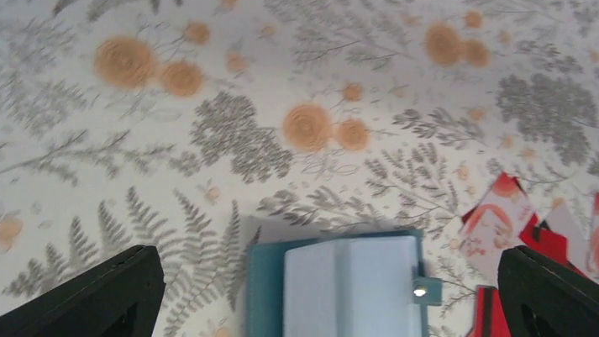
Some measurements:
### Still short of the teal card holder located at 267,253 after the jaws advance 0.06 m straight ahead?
yes

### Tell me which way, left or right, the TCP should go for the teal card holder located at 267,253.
left

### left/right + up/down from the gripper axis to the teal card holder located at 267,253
0.042 m left; 0.106 m down

